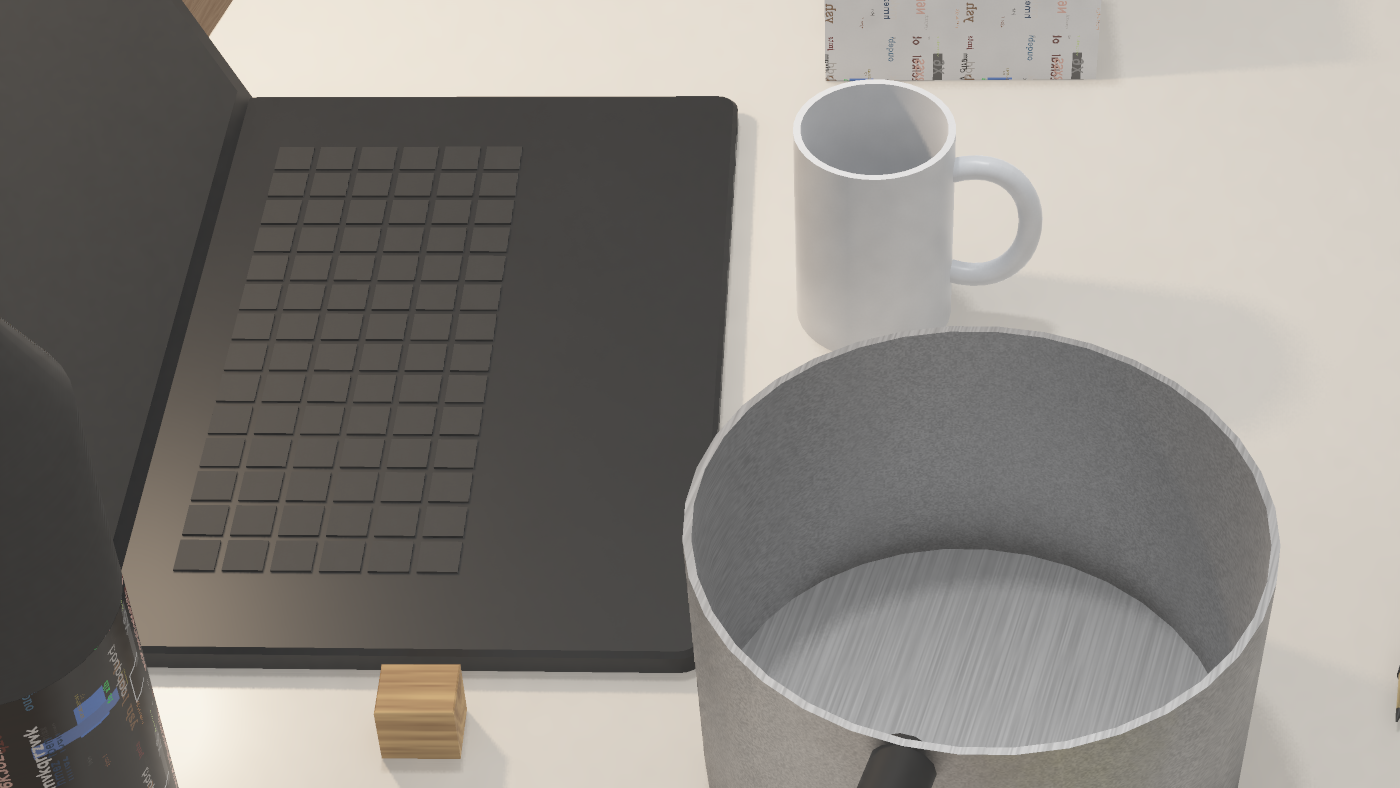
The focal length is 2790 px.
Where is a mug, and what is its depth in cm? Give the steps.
Location: (888, 222)
Edge pixels: (795, 216), (1041, 210)
Size in pixels = sqrt((1041 - 795)^2 + (216 - 210)^2) = 246 px
Physical size: about 10.0 cm
Depth = focal length * physical size / size in pixels = 2790 * 10.0 / 246 = 113.4 cm
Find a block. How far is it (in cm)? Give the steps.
Location: (420, 711)
Edge pixels: (420, 665), (420, 758)
Size in pixels = 758 - 665 = 93 px
Physical size: about 3.4 cm
Depth = focal length * physical size / size in pixels = 2790 * 3.4 / 93 = 102.0 cm
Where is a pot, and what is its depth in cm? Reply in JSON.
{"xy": [977, 573], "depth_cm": 107.6}
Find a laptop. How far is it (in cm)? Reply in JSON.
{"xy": [370, 348], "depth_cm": 117.0}
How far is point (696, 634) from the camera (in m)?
0.94
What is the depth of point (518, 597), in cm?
106.5
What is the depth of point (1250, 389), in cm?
115.0
